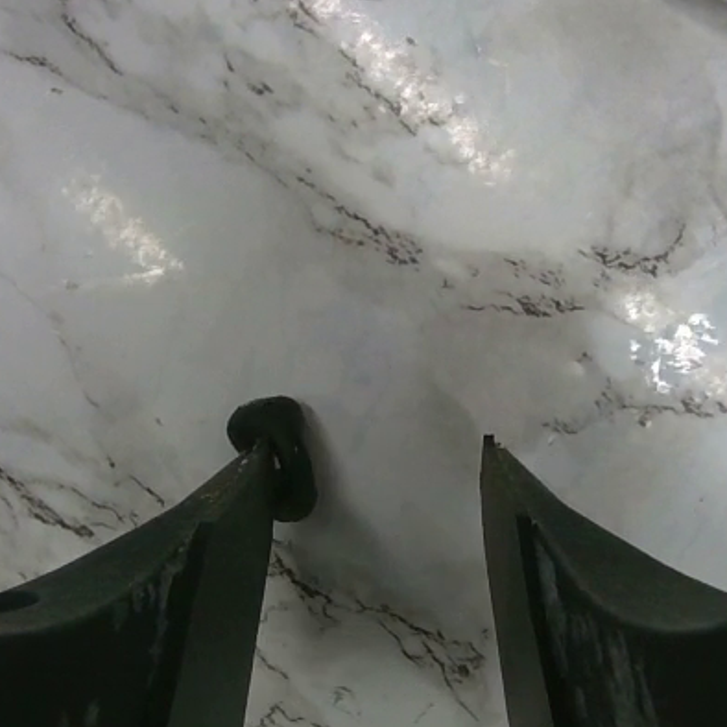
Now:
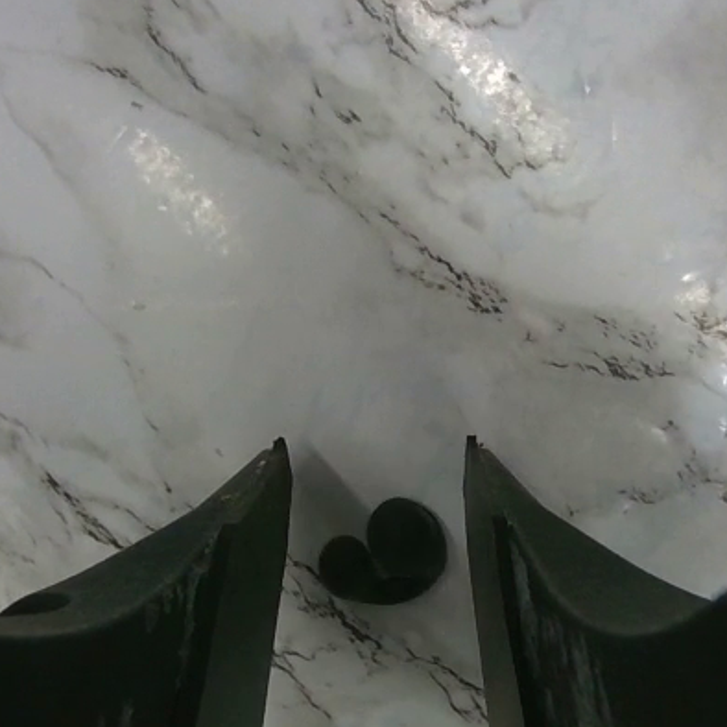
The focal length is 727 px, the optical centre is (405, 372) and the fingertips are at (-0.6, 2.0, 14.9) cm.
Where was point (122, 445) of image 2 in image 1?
[63, 424]
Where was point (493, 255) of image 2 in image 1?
[406, 209]
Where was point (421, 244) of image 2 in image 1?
[338, 204]
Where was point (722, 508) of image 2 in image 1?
[639, 432]
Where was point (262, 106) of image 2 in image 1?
[178, 83]
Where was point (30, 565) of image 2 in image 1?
out of view
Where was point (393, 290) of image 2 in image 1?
[316, 249]
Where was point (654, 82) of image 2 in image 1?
[539, 37]
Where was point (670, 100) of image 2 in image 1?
[555, 53]
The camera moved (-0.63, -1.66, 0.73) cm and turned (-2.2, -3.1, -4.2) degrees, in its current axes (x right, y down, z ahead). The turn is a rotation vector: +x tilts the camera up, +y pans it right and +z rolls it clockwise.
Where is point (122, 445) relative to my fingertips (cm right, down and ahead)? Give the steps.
Same point in image 1: (63, 424)
Lens distortion: small
Corrected for the turn = (63, 424) rotated by (2.2, 3.1, 4.2) degrees = (109, 372)
Disparity in y = 372 - 445 = -73 px
Pixels from centre = 372 - 372 = 0 px
Depth = (focal length × move down - pixels from centre × move ahead) / disparity = (727 × (-1.66) - 0 × 0.73) / (-73) = (-1206.82 - 0) / (-73) = -1206.82 / (-73) = 16.5 cm
Right of the camera = (x - centre x) × depth / focal length = (122 - 405) × 16.5 / 727 = -6.4 cm
Down from the camera = (y - centre y) × depth / focal length = (445 - 372) × 16.5 / 727 = 1.7 cm
Offset = (right, down, depth) - fingertips = (-6.4, 1.7, 16.5) - (-0.6, 2.0, 14.9) = (-5.8, -0.3, 1.6) cm
Would the fingertips close on that exact spot? no
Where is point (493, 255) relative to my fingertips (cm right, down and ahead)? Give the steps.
Same point in image 1: (406, 209)
Lens distortion: small
Corrected for the turn = (406, 209) rotated by (2.2, 3.1, 4.2) degrees = (459, 181)
Disparity in y = 181 - 255 = -74 px
Pixels from centre = 181 - 372 = -191 px
Depth = (focal length × move down - pixels from centre × move ahead) / disparity = (727 × (-1.66) - (-191) × 0.73) / (-74) = (-1206.82 - (-139.43)) / (-74) = -1067.39 / (-74) = 14.4 cm
Right of the camera = (x - centre x) × depth / focal length = (493 - 405) × 14.4 / 727 = 1.7 cm
Down from the camera = (y - centre y) × depth / focal length = (255 - 372) × 14.4 / 727 = -2.3 cm
Offset = (right, down, depth) - fingertips = (1.7, -2.3, 14.4) - (-0.6, 2.0, 14.9) = (2.3, -4.3, -0.5) cm
Would the fingertips close on that exact spot? no
